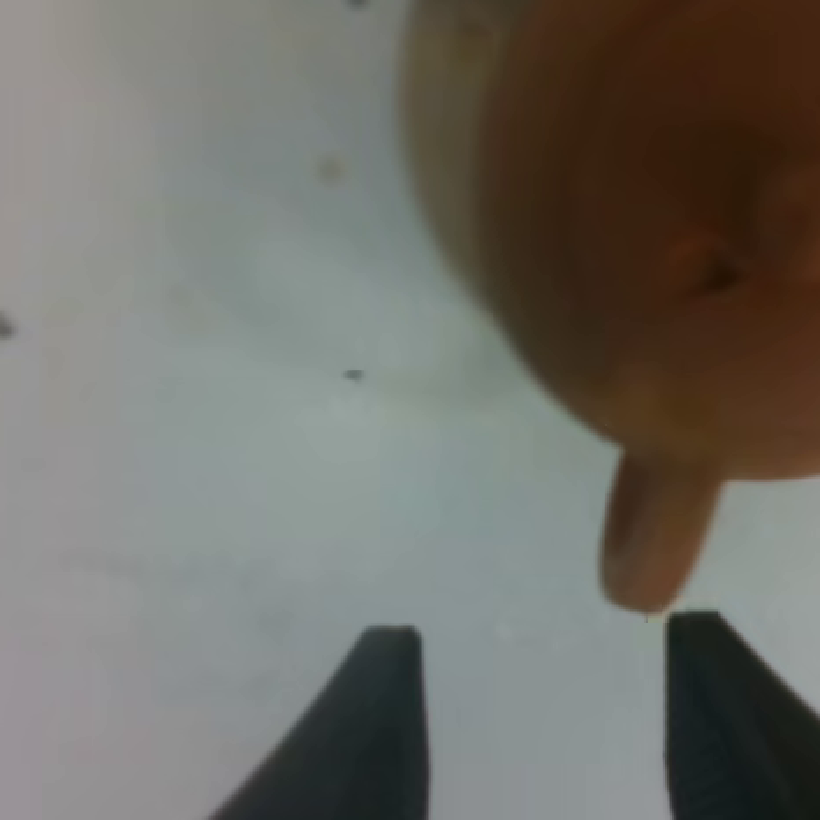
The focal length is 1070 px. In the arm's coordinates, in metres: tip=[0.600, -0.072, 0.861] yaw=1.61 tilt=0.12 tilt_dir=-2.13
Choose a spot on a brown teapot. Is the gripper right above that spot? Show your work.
Brown teapot: at (768, 190)
Where the gripper would land: (544, 381)
Error right in the image ≈ 0.029 m
Error up in the image ≈ 0.048 m
Image right, in the arm's axes = (cos(yaw), sin(yaw)) = (cos(1.61), sin(1.61)) = (-0.039, 0.999)
Image up, in the arm's axes = (-sin(yaw), cos(yaw)) = (-0.999, -0.039)
Move = error right * image right + error up * image up = 0.029 * (-0.039, 0.999) + 0.048 * (-0.999, -0.039) = (-0.049, 0.027) m
Target = tip + move = (0.600, -0.072) + (-0.049, 0.027) = (0.551, -0.045) m
Distance to move = sqrt((-0.049)^2 + 0.027^2) = 0.056 m
Lined up (within 0.02 m)? 0.056 >= 0.02, so no
